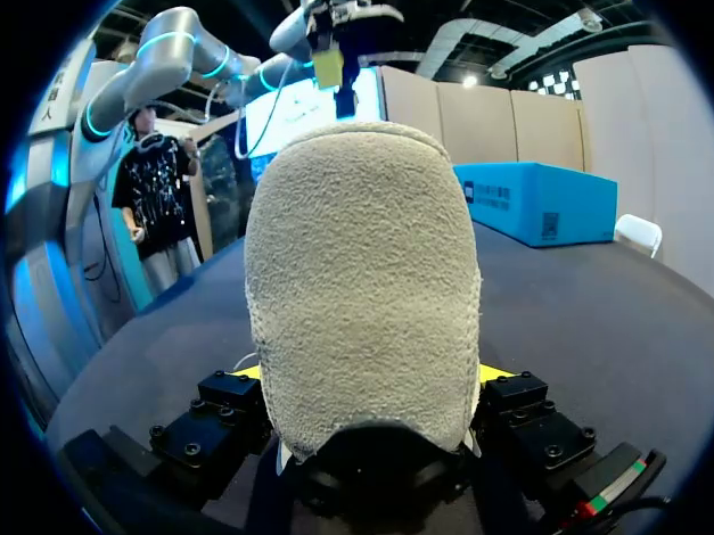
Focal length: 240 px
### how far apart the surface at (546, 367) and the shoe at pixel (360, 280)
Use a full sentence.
The surface at (546, 367) and the shoe at pixel (360, 280) are 14.7 centimeters apart.

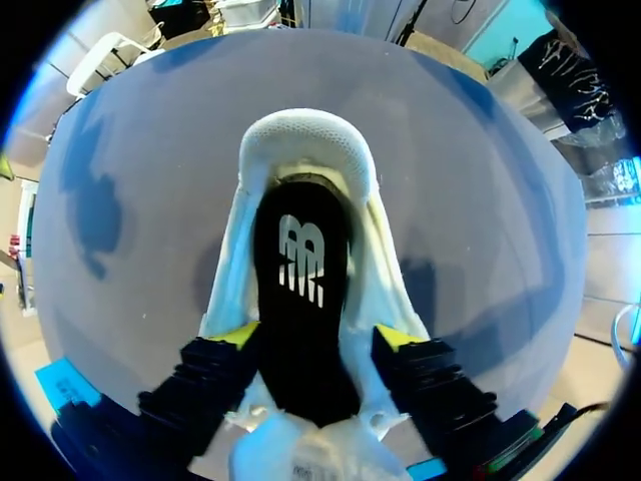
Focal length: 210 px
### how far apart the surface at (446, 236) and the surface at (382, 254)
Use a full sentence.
The surface at (446, 236) and the surface at (382, 254) are 13.2 centimeters apart.

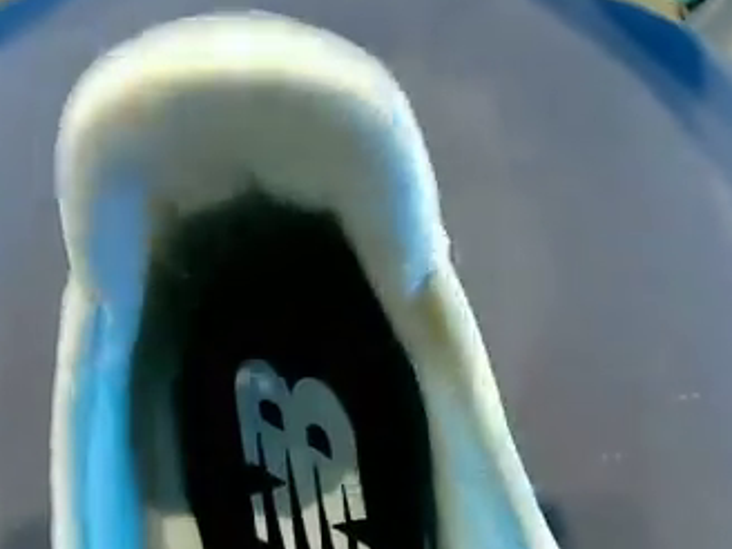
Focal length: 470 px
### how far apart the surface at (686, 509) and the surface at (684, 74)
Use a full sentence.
The surface at (686, 509) and the surface at (684, 74) are 26.9 centimeters apart.

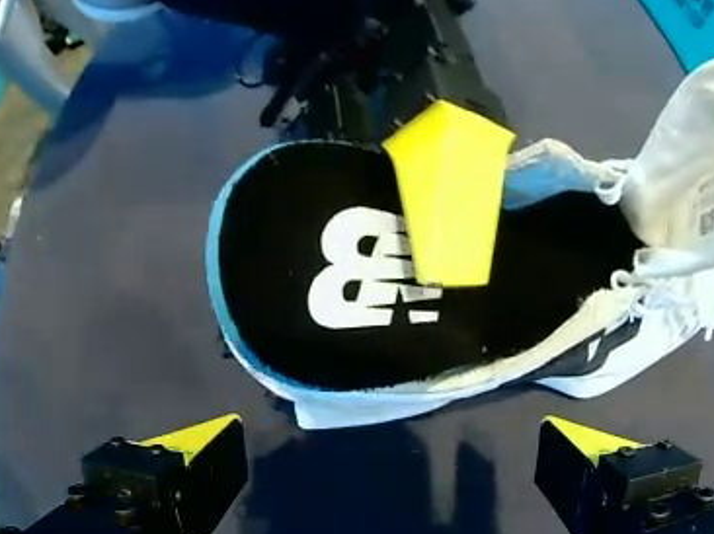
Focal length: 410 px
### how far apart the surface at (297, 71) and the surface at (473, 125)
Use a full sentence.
The surface at (297, 71) and the surface at (473, 125) are 8.4 centimeters apart.

